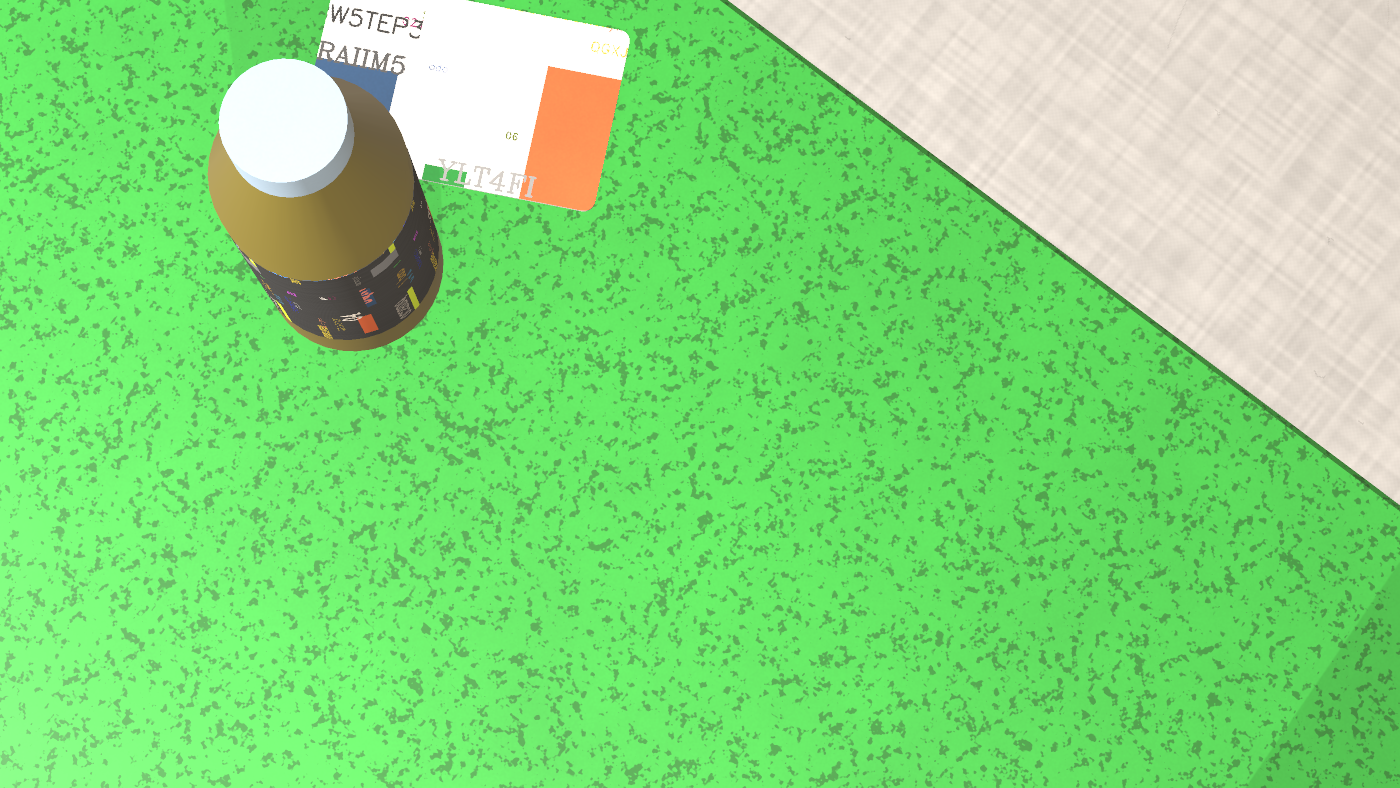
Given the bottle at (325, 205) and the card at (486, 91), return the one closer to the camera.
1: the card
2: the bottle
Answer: 2
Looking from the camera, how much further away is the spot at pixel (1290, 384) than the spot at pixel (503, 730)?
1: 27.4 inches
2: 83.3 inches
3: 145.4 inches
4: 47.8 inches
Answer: 1
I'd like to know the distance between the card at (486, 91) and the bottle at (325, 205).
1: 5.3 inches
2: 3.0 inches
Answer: 1
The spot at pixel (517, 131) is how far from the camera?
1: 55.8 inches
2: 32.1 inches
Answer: 2
